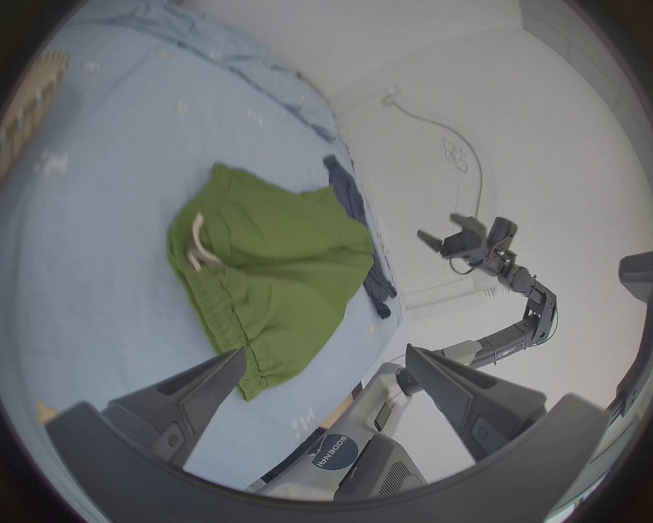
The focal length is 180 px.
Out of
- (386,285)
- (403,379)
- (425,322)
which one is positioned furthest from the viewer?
(425,322)

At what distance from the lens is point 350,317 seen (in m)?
0.41

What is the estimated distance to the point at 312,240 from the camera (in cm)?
28.9

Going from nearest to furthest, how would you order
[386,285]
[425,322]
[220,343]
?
[220,343]
[386,285]
[425,322]

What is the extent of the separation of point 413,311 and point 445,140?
945 mm

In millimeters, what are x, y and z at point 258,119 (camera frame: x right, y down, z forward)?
(-177, -374, 369)

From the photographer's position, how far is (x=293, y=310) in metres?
0.24

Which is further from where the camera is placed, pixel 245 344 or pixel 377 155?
pixel 377 155

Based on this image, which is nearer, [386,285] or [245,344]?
[245,344]

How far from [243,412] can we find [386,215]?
98.5cm

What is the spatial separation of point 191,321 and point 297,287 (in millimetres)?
142

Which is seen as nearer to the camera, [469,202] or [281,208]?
[281,208]

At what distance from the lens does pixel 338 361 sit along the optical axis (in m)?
0.33

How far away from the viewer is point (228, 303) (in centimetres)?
15.5

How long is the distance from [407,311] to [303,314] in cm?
76.5

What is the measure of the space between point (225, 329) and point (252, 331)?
0.107ft

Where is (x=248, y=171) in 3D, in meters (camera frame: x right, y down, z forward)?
(-0.145, -0.169, 0.292)

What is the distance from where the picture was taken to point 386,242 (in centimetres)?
92.4

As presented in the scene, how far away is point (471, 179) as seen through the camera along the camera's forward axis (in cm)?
67.4

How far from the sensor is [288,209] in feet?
0.95

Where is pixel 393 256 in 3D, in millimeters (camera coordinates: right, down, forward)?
(355, -28, 901)

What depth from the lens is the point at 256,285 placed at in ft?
0.63

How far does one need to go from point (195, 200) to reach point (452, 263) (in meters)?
0.96
